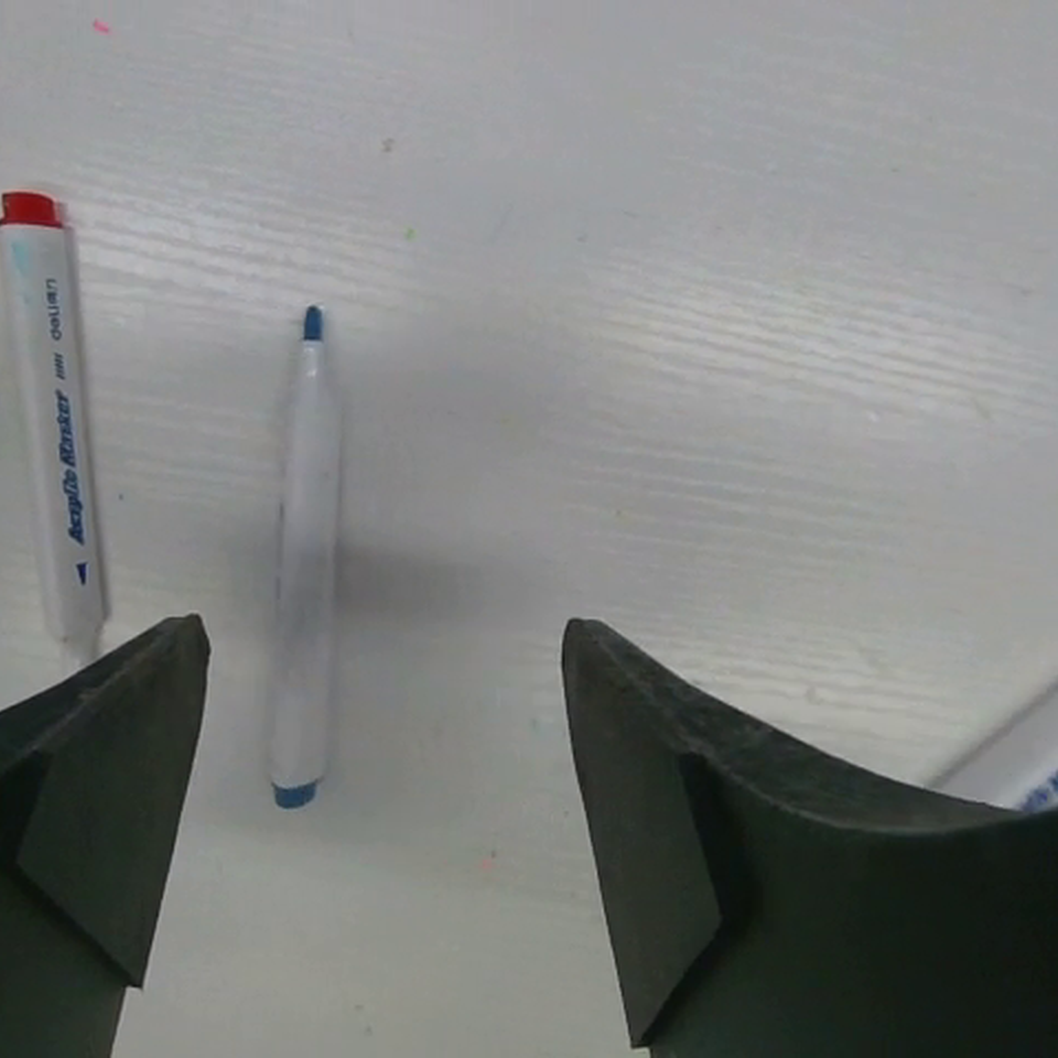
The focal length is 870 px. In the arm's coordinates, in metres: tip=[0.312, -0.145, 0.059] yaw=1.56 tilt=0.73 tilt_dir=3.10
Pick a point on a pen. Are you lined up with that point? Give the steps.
Pen: pixel (303, 682)
Where the gripper would land if lowered straight down: (386, 579)
Gap right in the picture ≈ -0.020 m
Gap up in the picture ≈ -0.024 m
Picture right, in the arm's axes = (cos(yaw), sin(yaw)) = (cos(1.56), sin(1.56)) = (0.011, 1.000)
Picture up, in the arm's axes = (-sin(yaw), cos(yaw)) = (-1.000, 0.011)
Move = gap right × picture right + gap up × picture up = -0.020 × (0.011, 1.000) + (-0.024) × (-1.000, 0.011) = (0.024, -0.020) m
Target = tip + move = (0.312, -0.145) + (0.024, -0.020) = (0.336, -0.165) m
Distance to move = √(0.024² + (-0.020)²) = 0.031 m
Lined up (within 0.02 m)? 0.031 ≥ 0.02, so no
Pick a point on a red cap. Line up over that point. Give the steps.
Red cap: pixel (23, 208)
Where the gripper would land if lowered straight down: (386, 579)
Gap right in the picture ≈ -0.073 m
Gap up in the picture ≈ 0.079 m
Picture right, in the arm's axes = (cos(yaw), sin(yaw)) = (cos(1.56), sin(1.56)) = (0.011, 1.000)
Picture up, in the arm's axes = (-sin(yaw), cos(yaw)) = (-1.000, 0.011)
Move = gap right × picture right + gap up × picture up = -0.073 × (0.011, 1.000) + 0.079 × (-1.000, 0.011) = (-0.080, -0.072) m
Target = tip + move = (0.312, -0.145) + (-0.080, -0.072) = (0.232, -0.217) m
Distance to move = √((-0.080)² + (-0.072)²) = 0.108 m
Lined up already (within 0.02 m)? 0.108 ≥ 0.02, so no
